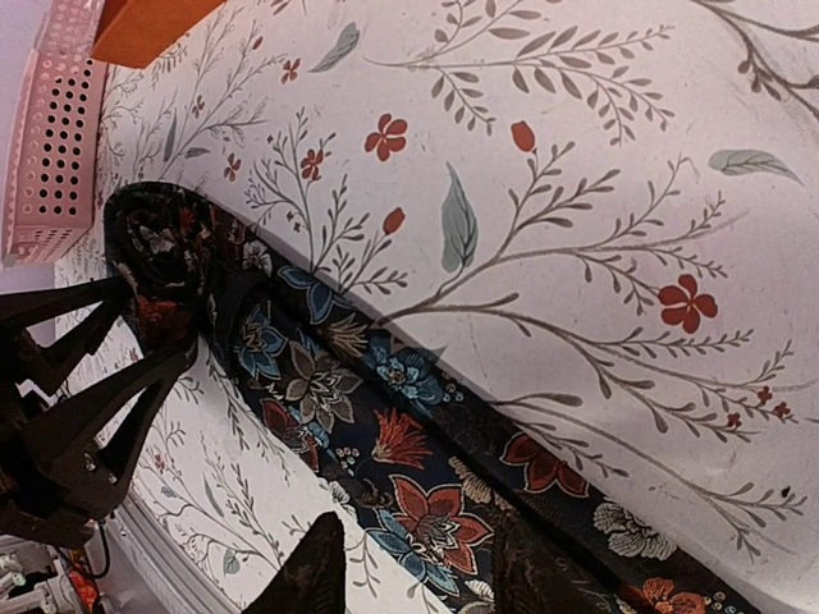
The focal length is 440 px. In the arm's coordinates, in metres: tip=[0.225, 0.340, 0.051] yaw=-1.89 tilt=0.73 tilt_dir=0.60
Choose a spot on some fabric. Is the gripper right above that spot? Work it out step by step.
Fabric: pixel (448, 485)
Where the gripper would land: (474, 484)
Offset right in the picture ≈ -0.008 m
Offset up in the picture ≈ -0.002 m
Picture right, in the arm's axes = (cos(yaw), sin(yaw)) = (cos(-1.89), sin(-1.89)) = (-0.314, -0.949)
Picture up, in the arm's axes = (-sin(yaw), cos(yaw)) = (0.949, -0.314)
Move = offset right × picture right + offset up × picture up = -0.008 × (-0.314, -0.949) + (-0.002) × (0.949, -0.314) = (0.001, 0.008) m
Goal = tip + move = (0.225, 0.340) + (0.001, 0.008) = (0.226, 0.348) m
Distance to move = √(0.001² + 0.008²) = 0.008 m
Lined up (within 0.02 m)? 0.008 < 0.02, so yes
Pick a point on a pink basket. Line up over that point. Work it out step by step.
Pink basket: pixel (53, 156)
Where the gripper would land: (474, 484)
Offset right in the picture ≈ -0.383 m
Offset up in the picture ≈ 0.190 m
Picture right, in the arm's axes = (cos(yaw), sin(yaw)) = (cos(-1.89), sin(-1.89)) = (-0.314, -0.949)
Picture up, in the arm's axes = (-sin(yaw), cos(yaw)) = (0.949, -0.314)
Move = offset right × picture right + offset up × picture up = -0.383 × (-0.314, -0.949) + 0.190 × (0.949, -0.314) = (0.301, 0.304) m
Goal = tip + move = (0.225, 0.340) + (0.301, 0.304) = (0.526, 0.644) m
Distance to move = √(0.301² + 0.304²) = 0.428 m
Already lined up (within 0.02 m)? 0.428 ≥ 0.02, so no
